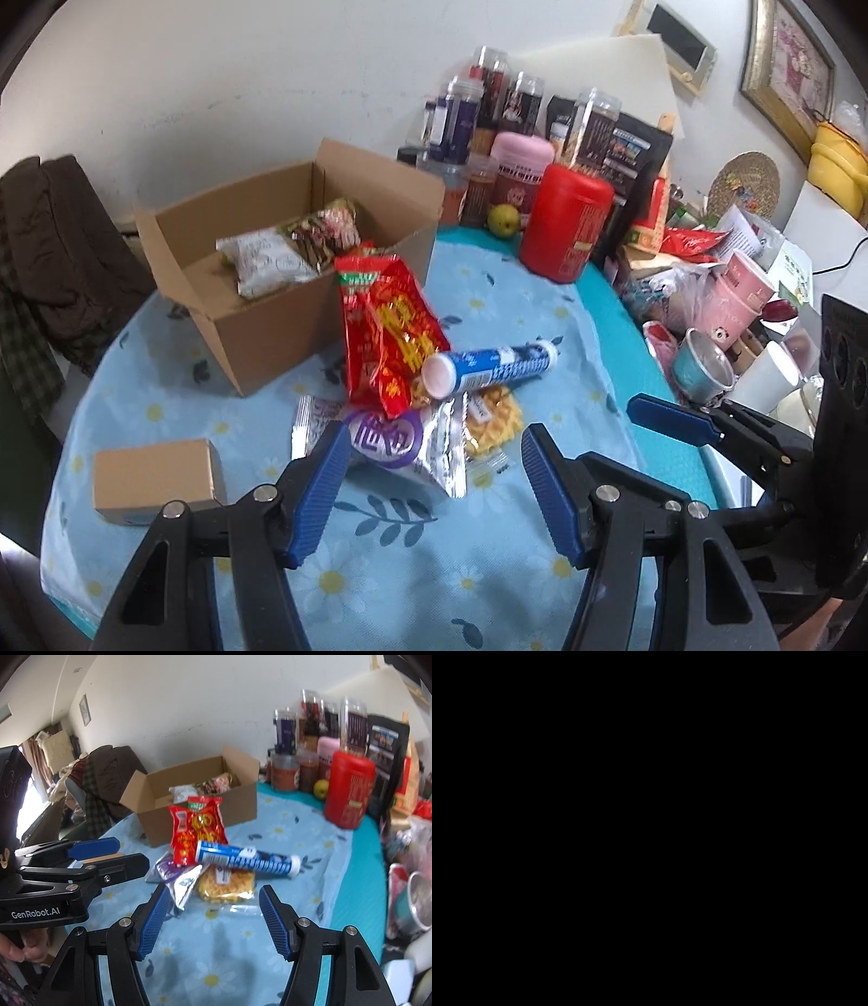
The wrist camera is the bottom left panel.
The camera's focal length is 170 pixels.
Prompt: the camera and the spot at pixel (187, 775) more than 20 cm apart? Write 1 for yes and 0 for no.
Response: 1

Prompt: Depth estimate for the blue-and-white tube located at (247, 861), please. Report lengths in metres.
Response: around 0.212 m

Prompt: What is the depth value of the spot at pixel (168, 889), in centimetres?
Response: around 11.3 cm

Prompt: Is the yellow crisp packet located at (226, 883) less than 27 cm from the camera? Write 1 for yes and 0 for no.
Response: 1

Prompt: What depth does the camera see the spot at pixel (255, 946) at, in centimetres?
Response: around 16.4 cm

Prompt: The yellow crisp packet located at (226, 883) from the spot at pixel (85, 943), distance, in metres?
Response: around 0.183 m

